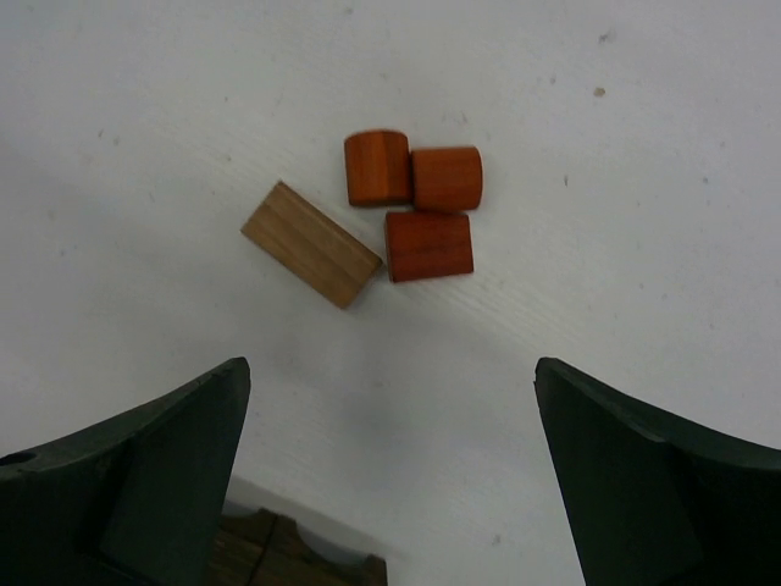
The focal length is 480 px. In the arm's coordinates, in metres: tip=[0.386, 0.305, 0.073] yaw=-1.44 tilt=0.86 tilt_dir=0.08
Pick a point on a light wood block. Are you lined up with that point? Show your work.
Light wood block: at (310, 243)
Going straight down, the gripper lands at: (388, 334)
Error right in the image ≈ -0.035 m
Error up in the image ≈ 0.042 m
Image right, in the arm's axes = (cos(yaw), sin(yaw)) = (cos(-1.44), sin(-1.44)) = (0.130, -0.991)
Image up, in the arm's axes = (-sin(yaw), cos(yaw)) = (0.991, 0.130)
Move = error right × image right + error up × image up = -0.035 × (0.130, -0.991) + 0.042 × (0.991, 0.130) = (0.037, 0.040) m
Target = tip + move = (0.386, 0.305) + (0.037, 0.040) = (0.423, 0.345) m
Length of the move = √(0.037² + 0.040²) = 0.054 m
Lined up (within 0.02 m)? 0.054 ≥ 0.02, so no
